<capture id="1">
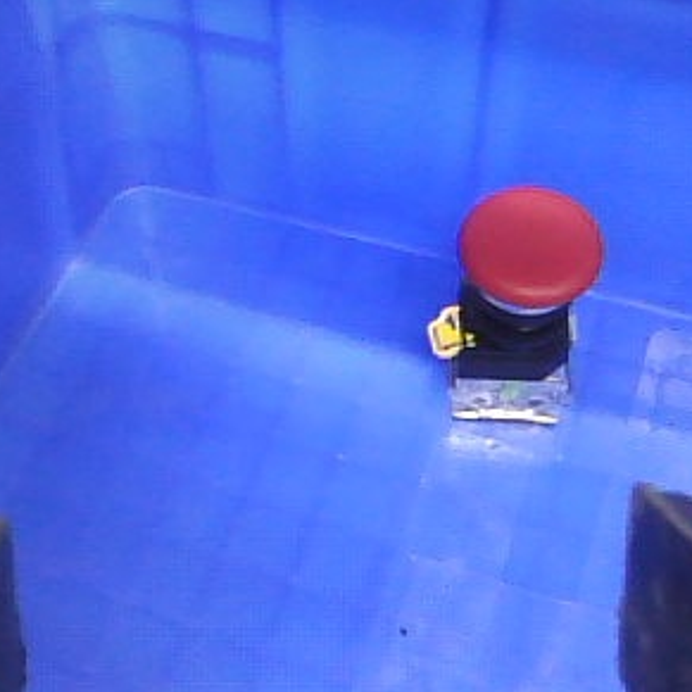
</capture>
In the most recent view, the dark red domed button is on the right.
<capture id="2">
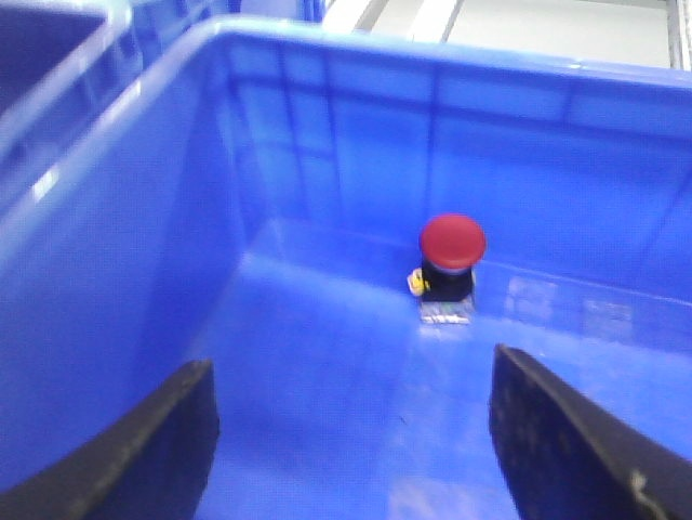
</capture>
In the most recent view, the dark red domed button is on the right.
